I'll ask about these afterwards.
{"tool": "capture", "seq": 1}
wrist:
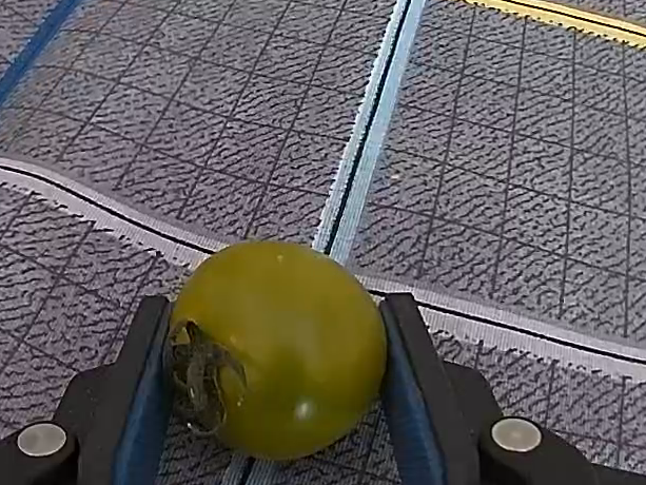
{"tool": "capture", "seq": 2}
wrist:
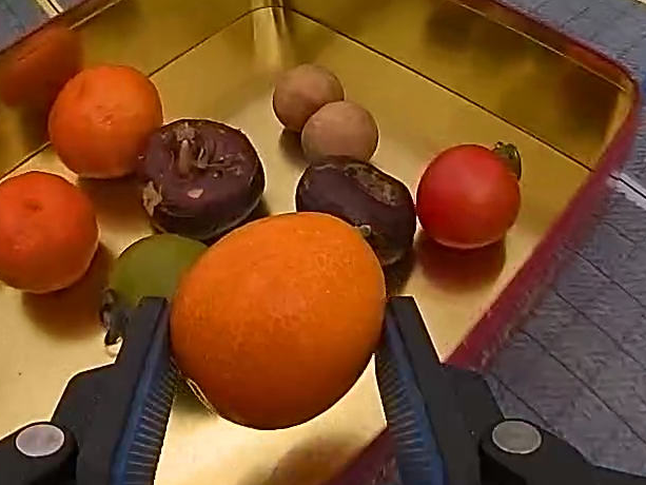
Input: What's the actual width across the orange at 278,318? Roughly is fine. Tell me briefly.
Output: That'd be about 38 millimetres.
